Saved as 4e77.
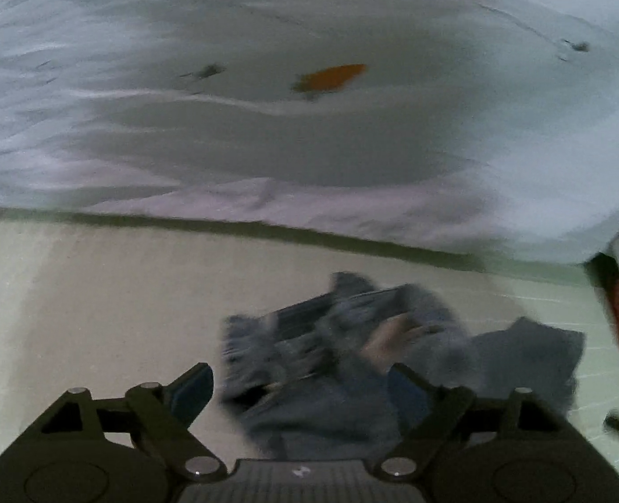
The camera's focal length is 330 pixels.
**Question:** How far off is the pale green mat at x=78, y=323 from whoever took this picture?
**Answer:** 28.8cm

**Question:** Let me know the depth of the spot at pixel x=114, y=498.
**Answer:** 3.8cm

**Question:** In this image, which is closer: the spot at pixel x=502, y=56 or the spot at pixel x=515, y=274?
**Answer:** The spot at pixel x=502, y=56

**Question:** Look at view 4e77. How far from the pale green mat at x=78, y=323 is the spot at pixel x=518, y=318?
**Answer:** 54.8cm

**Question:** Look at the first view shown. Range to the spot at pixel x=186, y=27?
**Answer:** 25.2cm

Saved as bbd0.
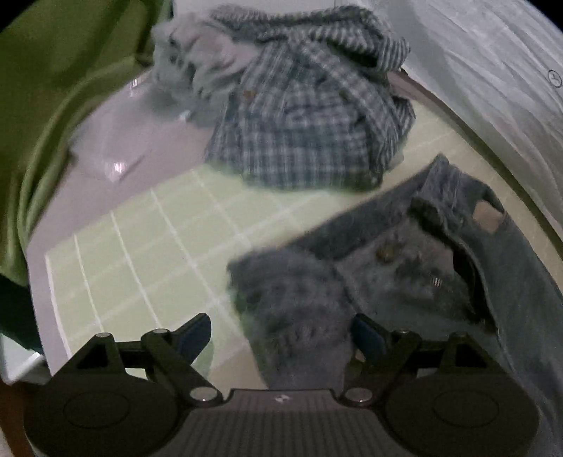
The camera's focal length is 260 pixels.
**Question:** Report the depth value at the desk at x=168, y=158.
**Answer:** 25.2cm

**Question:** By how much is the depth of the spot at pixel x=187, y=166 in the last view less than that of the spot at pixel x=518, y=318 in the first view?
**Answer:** 14.1cm

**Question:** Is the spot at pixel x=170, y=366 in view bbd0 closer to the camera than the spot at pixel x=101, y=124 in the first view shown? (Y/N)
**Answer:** Y

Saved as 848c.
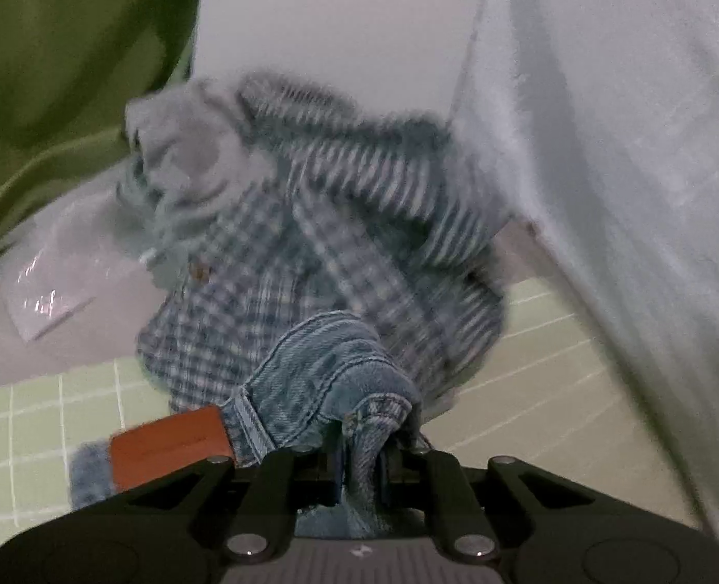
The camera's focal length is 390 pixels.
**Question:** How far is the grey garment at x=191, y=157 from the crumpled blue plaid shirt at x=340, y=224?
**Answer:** 14.7cm

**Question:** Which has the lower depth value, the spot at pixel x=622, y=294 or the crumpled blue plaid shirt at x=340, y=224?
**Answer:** The crumpled blue plaid shirt at x=340, y=224

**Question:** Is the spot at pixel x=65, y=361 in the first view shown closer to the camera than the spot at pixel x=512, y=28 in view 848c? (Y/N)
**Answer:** Y

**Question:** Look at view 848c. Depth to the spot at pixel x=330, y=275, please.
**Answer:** 20.4cm

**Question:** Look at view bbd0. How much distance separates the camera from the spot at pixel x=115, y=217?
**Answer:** 21.0cm

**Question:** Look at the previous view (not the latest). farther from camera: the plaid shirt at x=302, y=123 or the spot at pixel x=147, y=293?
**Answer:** The plaid shirt at x=302, y=123

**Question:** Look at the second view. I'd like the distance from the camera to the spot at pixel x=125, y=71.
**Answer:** 26.6cm

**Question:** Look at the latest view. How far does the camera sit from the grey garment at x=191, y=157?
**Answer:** 26.6cm

